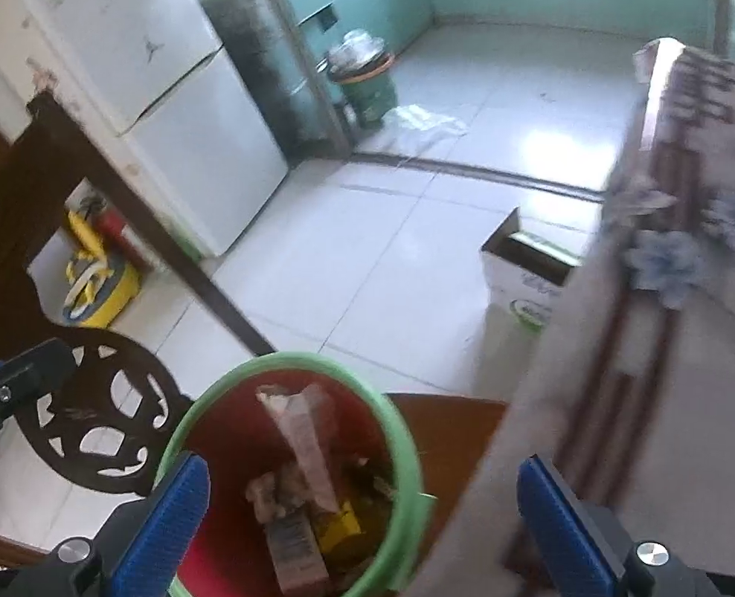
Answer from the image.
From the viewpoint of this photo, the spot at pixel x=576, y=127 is 4.9 feet away.
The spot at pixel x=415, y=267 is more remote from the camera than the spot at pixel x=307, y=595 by 3.0 feet.
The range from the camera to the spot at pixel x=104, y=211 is 4.9 feet.
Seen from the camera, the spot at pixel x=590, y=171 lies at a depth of 4.4 feet.
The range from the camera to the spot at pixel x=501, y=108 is 5.5 feet.
